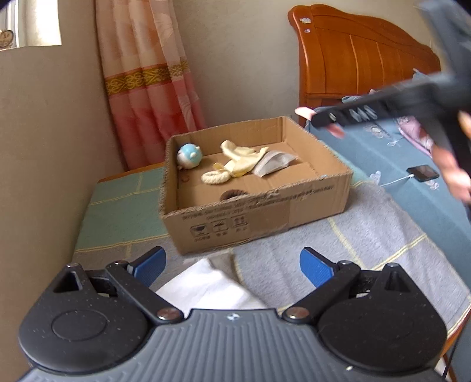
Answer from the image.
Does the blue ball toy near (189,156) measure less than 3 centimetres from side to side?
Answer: No
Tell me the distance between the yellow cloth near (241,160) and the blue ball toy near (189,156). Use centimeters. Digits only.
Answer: 9.8
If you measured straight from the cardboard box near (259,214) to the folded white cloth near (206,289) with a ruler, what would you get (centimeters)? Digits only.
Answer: 10.9
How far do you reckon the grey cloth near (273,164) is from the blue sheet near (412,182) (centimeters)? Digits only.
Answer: 53.2
